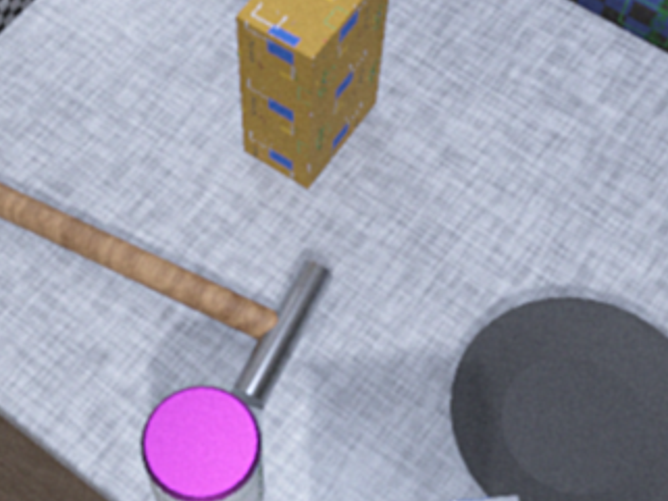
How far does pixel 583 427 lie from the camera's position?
85.2 centimetres

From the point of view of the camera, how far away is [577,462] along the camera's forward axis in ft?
2.758

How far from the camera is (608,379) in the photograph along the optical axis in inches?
34.18

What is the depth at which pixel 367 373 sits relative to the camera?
867 mm

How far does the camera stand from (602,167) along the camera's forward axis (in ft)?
3.116

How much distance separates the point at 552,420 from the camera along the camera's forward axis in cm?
85.3

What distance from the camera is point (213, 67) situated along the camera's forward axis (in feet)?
3.214

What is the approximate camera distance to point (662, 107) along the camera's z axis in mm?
976
